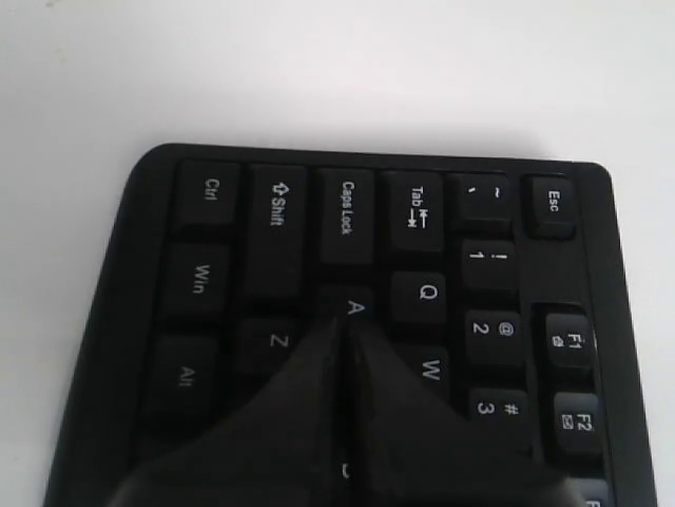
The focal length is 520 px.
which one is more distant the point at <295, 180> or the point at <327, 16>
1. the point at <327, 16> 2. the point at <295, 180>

1

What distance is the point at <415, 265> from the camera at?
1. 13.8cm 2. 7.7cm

1

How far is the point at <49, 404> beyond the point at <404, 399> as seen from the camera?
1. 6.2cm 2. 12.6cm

1

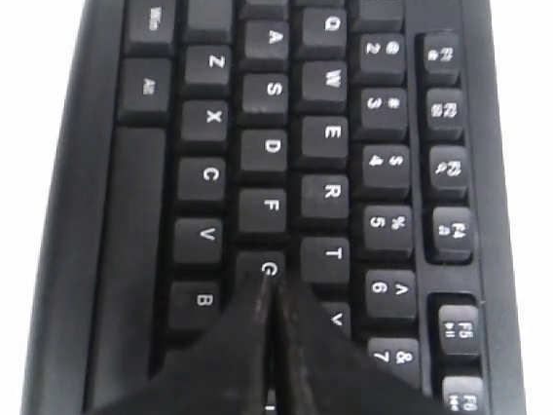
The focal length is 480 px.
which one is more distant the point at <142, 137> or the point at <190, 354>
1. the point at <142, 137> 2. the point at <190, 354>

1

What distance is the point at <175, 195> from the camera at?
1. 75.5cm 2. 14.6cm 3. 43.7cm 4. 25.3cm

2

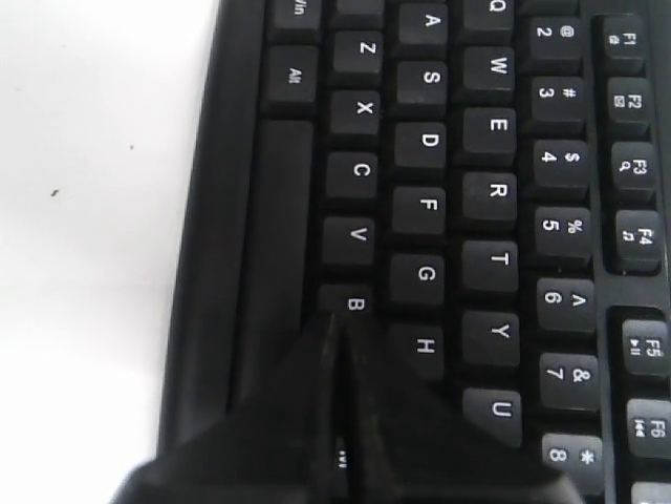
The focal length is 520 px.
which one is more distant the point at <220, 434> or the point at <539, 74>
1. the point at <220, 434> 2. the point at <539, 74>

2

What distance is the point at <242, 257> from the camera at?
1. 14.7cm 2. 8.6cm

1

